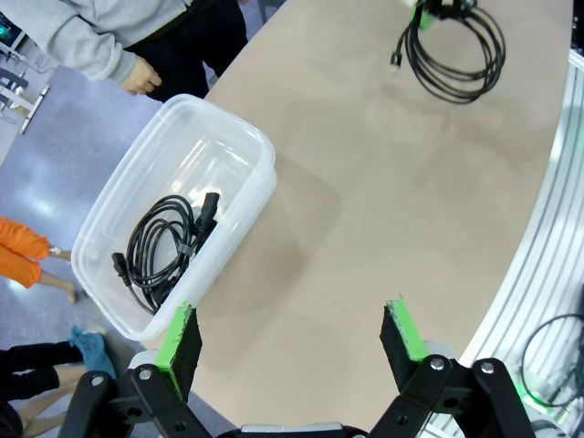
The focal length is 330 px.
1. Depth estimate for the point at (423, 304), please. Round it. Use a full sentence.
The point at (423, 304) sits 42 centimetres from the camera.
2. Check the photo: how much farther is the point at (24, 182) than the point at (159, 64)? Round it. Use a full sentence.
From the camera, the point at (24, 182) is more distant than the point at (159, 64) by 134 centimetres.
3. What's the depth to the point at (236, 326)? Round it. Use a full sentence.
From the lens, the point at (236, 326) is about 48 centimetres away.
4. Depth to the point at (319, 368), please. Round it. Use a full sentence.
The camera's distance to the point at (319, 368) comes out to 44 centimetres.
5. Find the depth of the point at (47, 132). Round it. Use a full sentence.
The camera is separated from the point at (47, 132) by 208 centimetres.
